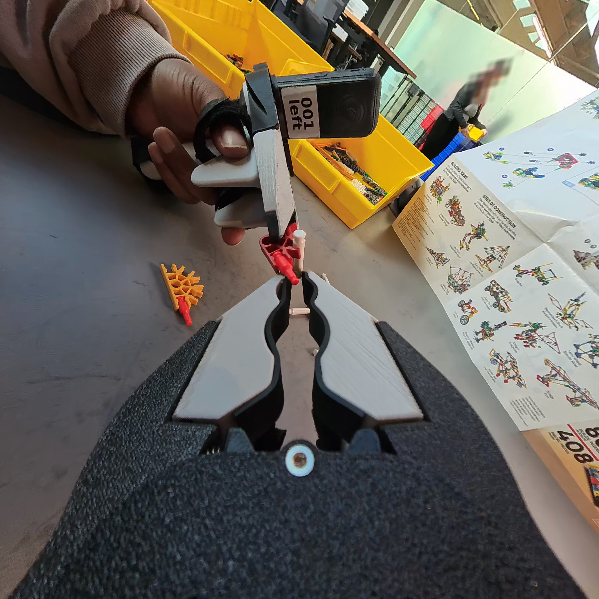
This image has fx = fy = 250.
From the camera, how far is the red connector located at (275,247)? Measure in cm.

I'd estimate 13.3 cm.

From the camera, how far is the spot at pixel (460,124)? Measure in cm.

I'd estimate 246.6 cm.

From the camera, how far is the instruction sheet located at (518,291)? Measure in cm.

I'd estimate 32.2 cm.

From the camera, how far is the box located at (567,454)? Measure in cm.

I'd estimate 28.5 cm.

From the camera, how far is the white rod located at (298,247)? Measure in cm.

I'd estimate 12.8 cm.

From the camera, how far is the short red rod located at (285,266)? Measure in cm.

I'd estimate 12.2 cm.

